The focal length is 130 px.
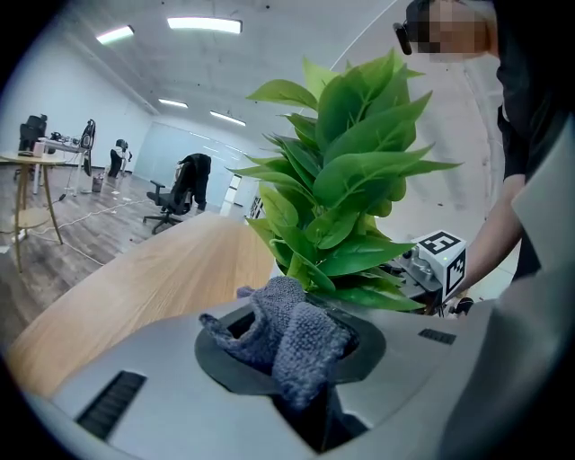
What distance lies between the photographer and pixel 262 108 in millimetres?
3481

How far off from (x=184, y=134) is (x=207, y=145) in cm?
108.3

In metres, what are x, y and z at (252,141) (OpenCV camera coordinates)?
(-1.350, -3.478, 4.745)

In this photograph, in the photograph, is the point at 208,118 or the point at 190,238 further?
the point at 208,118

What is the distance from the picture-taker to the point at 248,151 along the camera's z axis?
5046 millimetres

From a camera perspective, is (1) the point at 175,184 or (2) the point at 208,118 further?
(2) the point at 208,118

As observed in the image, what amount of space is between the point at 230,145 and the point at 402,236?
28.370 feet

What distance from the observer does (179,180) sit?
1.363m

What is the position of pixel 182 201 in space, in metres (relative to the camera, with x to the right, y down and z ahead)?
(-1.429, -0.380, 1.581)

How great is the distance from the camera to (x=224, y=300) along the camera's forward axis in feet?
0.652

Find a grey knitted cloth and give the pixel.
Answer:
(293,332)

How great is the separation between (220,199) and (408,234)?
8431mm

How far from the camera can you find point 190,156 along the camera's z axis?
1323mm

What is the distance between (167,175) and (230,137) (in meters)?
2.824

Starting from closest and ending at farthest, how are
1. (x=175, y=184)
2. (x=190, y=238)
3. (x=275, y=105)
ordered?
(x=190, y=238) → (x=175, y=184) → (x=275, y=105)

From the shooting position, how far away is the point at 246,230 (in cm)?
67.6

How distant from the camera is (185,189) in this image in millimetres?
1511

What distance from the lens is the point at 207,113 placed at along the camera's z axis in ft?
11.883
